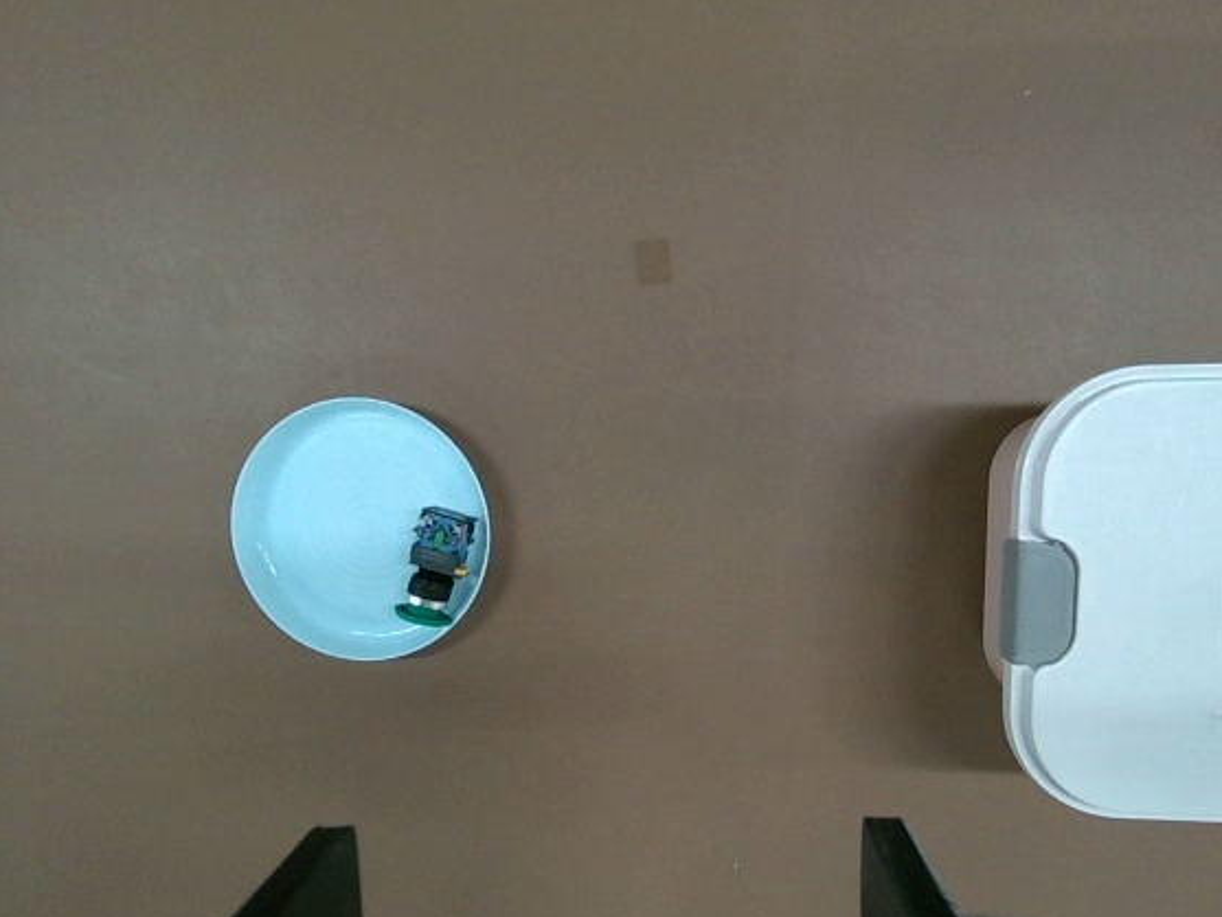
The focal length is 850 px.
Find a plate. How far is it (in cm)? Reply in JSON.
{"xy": [334, 490], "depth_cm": 60.4}
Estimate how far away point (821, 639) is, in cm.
59.8
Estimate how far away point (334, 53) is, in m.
0.57
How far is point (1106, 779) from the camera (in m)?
0.44
